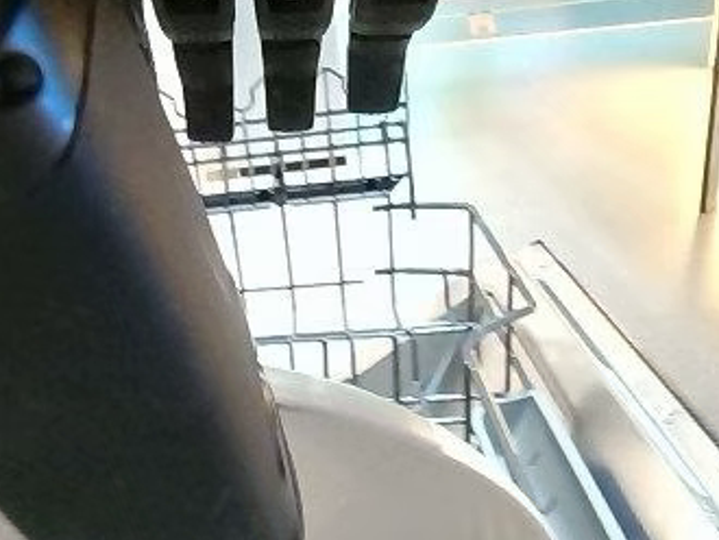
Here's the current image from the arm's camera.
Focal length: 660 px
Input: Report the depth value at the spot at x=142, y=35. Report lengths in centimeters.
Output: 9.1
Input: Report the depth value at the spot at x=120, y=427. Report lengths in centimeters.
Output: 6.8
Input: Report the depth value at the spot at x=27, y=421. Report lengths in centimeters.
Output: 6.2
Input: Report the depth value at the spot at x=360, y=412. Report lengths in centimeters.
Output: 17.3
